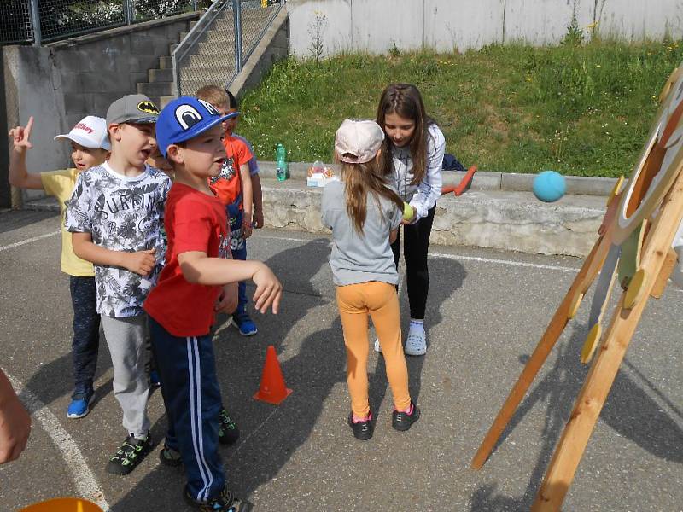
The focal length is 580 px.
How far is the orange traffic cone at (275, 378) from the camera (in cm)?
354.3
